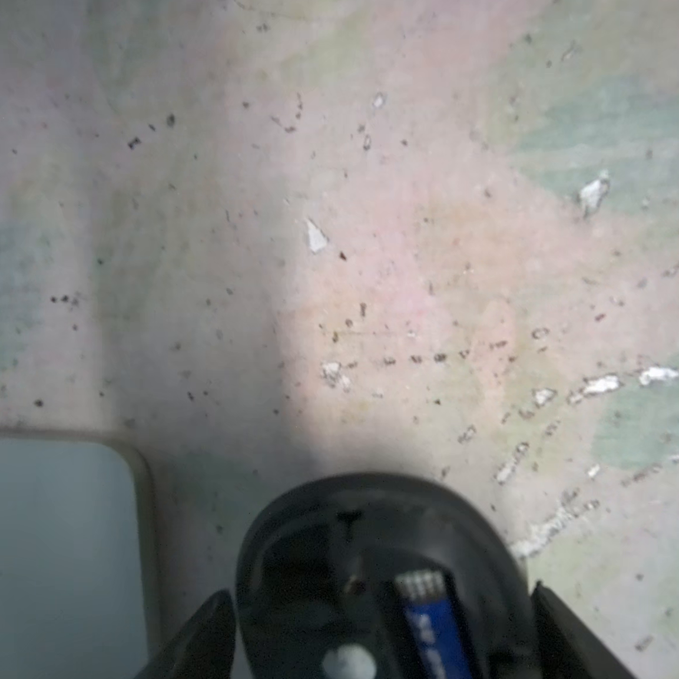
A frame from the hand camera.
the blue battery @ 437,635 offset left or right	right 0.4 inches
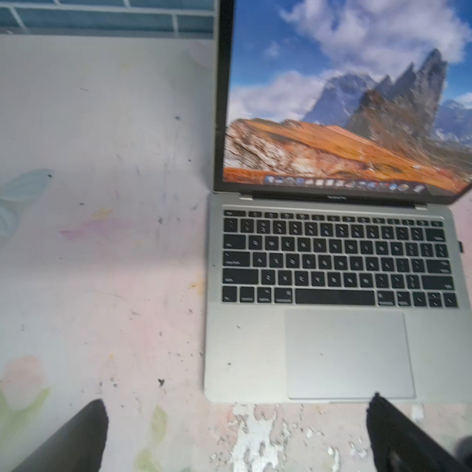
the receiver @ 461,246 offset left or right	right 11.3 inches
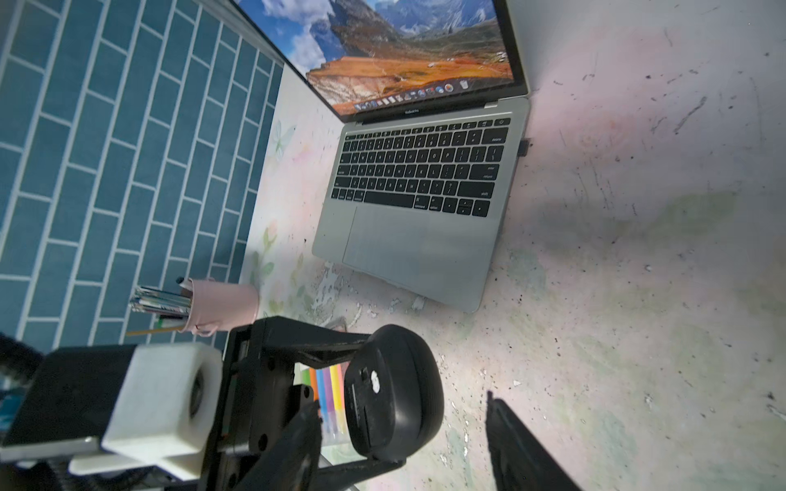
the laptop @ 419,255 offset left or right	right 1.0 inches
